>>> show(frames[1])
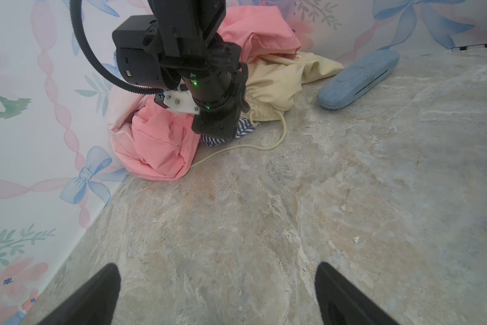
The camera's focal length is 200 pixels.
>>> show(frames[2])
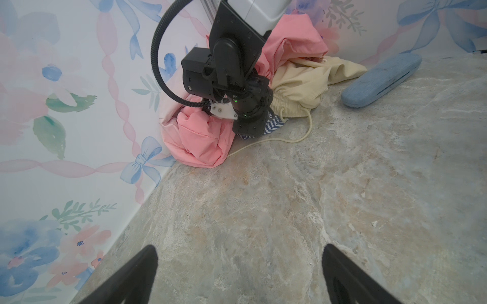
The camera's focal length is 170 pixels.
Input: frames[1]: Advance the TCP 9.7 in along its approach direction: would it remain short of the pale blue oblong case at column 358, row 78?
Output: Yes
